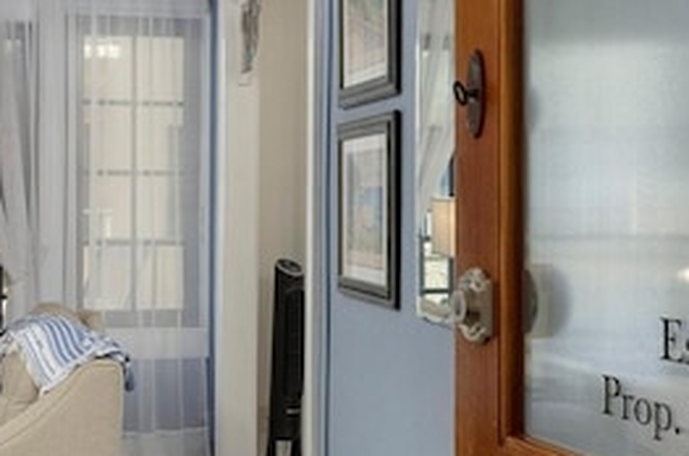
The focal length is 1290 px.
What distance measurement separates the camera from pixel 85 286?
5640 millimetres

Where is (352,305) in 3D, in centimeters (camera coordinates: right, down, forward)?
(2, 20, 342)

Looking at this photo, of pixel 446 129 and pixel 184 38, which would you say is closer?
pixel 446 129

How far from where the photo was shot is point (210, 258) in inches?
226

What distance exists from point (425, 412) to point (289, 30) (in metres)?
3.89

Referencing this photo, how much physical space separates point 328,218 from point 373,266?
1.64ft

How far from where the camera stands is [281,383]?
570 cm

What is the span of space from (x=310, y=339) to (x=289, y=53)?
3.00 m

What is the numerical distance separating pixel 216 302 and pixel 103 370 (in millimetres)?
2078

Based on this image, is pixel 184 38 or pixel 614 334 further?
pixel 184 38

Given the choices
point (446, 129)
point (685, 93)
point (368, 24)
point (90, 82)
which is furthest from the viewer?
point (90, 82)

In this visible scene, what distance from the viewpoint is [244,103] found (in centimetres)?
540

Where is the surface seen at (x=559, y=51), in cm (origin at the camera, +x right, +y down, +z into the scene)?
(21, -17, 128)

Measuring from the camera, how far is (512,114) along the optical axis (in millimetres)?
1316

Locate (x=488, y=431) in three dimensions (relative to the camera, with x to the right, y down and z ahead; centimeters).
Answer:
(15, 22, 139)

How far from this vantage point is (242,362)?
18.1 feet

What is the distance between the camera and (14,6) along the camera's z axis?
5.54 metres

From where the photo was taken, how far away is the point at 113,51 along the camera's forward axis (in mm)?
5628

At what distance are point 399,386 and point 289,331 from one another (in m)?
2.82

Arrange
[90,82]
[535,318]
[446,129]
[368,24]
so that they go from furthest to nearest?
[90,82] → [368,24] → [446,129] → [535,318]

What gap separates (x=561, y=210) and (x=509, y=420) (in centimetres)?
23

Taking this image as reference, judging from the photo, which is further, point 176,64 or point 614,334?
point 176,64

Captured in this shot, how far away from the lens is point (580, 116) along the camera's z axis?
1249 mm
